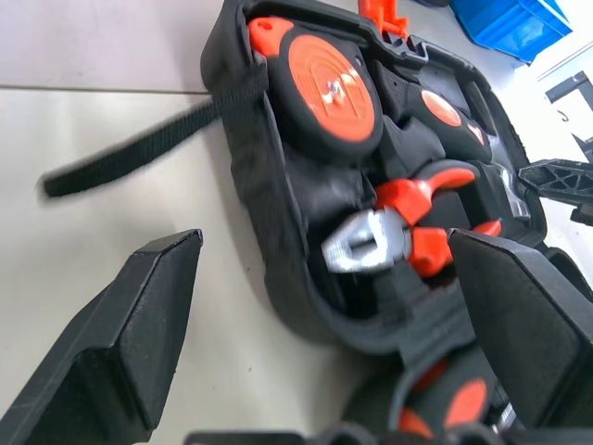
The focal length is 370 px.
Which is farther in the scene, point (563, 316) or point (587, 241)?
point (587, 241)

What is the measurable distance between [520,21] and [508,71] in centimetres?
9.3

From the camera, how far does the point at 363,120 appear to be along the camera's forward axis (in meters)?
0.150

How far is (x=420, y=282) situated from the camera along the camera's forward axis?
0.147m

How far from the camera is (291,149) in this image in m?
0.133

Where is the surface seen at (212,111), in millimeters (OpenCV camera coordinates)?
(-26, -36, 114)

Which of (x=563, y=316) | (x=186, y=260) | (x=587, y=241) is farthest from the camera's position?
(x=587, y=241)

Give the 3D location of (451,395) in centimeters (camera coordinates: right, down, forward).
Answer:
(5.4, 5.9, 12.6)

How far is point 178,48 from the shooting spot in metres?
0.154

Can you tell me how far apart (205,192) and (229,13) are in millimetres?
67

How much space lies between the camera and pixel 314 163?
138 millimetres

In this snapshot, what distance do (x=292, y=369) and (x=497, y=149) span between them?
0.227m

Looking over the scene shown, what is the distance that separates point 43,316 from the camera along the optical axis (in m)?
0.089

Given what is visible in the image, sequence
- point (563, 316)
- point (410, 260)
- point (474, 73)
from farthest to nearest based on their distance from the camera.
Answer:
1. point (474, 73)
2. point (410, 260)
3. point (563, 316)

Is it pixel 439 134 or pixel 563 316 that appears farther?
pixel 439 134

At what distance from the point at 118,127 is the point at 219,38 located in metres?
0.049

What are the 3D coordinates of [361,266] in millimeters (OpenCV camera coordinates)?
(23, 15, 131)

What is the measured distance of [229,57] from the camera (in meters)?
0.129

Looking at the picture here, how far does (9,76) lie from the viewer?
0.355 feet

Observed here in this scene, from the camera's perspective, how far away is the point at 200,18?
6.74 inches

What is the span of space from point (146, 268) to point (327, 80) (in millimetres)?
107

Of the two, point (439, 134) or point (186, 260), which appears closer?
point (186, 260)

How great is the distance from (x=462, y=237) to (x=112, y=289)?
0.085 metres
